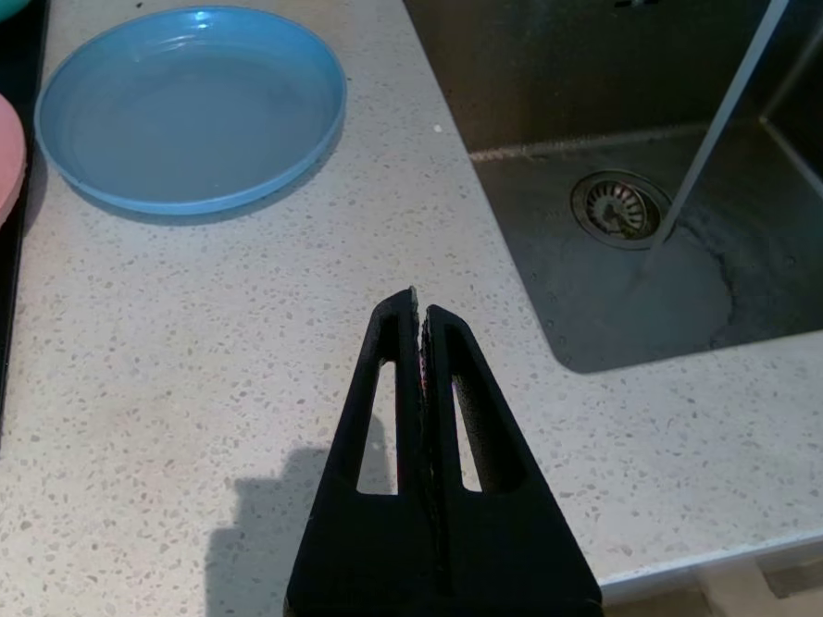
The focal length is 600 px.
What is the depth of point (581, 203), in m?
0.672
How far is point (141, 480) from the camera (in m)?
0.274
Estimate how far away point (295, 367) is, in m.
0.305
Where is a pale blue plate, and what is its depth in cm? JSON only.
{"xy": [192, 104], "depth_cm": 41.0}
